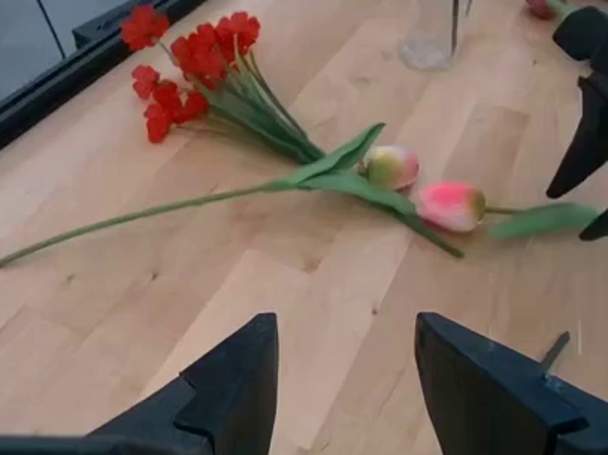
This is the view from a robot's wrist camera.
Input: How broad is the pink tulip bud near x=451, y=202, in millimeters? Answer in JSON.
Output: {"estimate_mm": 32}
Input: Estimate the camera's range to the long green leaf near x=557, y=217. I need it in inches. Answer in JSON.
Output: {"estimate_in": 13.8}
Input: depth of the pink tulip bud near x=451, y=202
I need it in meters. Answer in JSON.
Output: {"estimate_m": 0.322}
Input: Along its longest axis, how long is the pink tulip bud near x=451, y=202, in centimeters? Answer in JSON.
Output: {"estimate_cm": 4.5}
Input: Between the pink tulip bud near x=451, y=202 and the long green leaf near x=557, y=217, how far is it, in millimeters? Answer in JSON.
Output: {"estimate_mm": 91}
